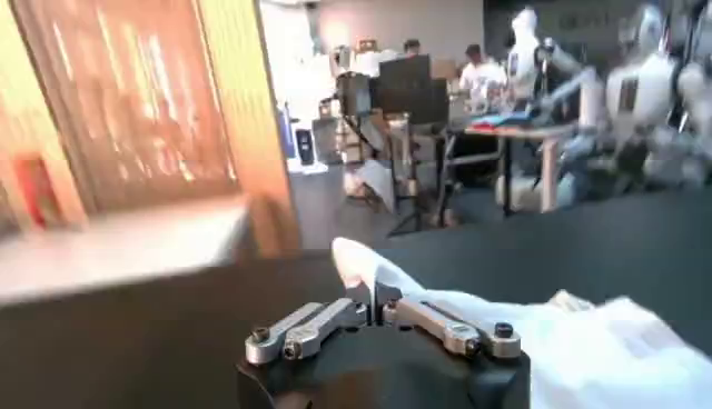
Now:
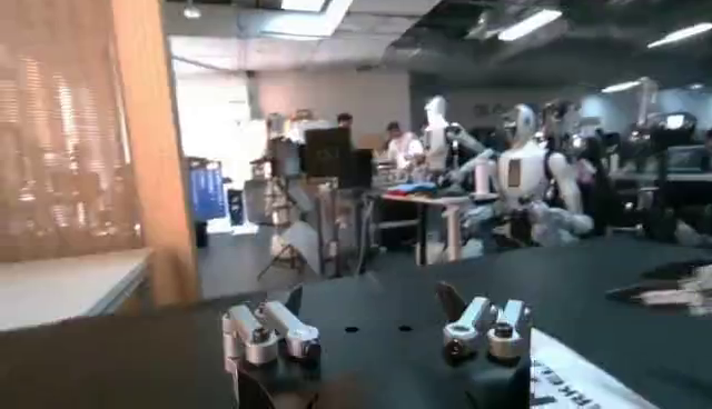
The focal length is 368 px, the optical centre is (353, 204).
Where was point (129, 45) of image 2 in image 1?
out of view
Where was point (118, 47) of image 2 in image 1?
out of view
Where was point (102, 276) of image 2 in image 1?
[214, 223]
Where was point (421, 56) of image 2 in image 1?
out of view
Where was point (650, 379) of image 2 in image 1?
out of view
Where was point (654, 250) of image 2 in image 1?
out of view
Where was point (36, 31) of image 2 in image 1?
out of view
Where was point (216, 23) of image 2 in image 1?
out of view
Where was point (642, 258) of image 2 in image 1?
out of view
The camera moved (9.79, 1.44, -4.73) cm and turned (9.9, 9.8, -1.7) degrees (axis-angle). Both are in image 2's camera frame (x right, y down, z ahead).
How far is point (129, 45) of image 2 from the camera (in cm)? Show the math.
Match in image 1: out of view, so can't triangulate
Depth by eye ≈ 102.5 cm
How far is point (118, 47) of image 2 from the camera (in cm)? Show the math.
Match in image 1: out of view, so can't triangulate
Depth by eye ≈ 104.4 cm
